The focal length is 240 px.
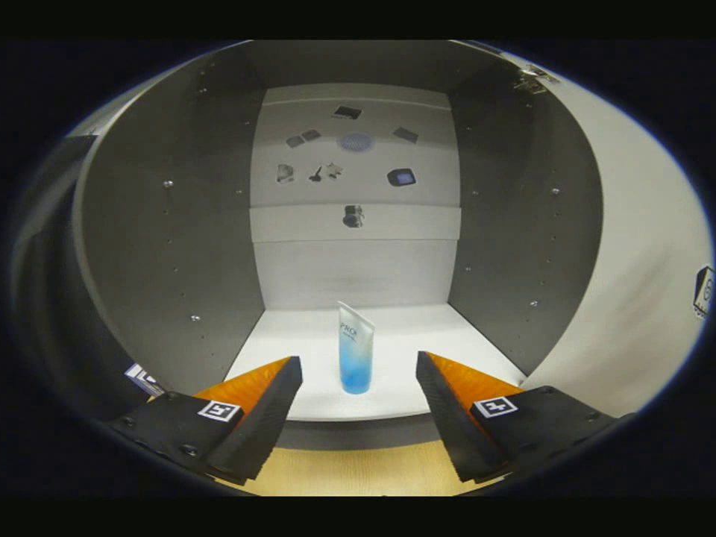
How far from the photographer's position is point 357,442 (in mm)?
330

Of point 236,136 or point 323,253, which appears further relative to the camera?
point 323,253

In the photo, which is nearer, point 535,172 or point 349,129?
point 535,172

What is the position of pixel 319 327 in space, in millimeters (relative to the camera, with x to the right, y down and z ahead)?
(-63, 109, 384)

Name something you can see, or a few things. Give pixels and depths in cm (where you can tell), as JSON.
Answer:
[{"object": "open grey cabinet", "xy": [174, 223], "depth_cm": 18.0}, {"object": "clear-and-blue plastic tube", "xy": [355, 350]}]

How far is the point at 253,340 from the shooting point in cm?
33.4

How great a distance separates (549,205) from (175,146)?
0.386 m

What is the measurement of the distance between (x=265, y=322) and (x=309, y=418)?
22.6 cm

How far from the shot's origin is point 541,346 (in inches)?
8.30

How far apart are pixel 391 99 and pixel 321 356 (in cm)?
51.5

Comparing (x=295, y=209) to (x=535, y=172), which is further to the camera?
(x=295, y=209)

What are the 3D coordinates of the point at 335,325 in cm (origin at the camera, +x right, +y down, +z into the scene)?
(-3.6, 10.7, 39.0)

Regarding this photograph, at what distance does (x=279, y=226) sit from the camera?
0.390 metres

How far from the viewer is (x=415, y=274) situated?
445 mm

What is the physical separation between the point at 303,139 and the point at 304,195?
11.6cm

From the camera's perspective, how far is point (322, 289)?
0.435 metres

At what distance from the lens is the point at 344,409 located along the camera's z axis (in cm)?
21.7

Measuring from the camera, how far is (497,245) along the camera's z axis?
1.004 ft
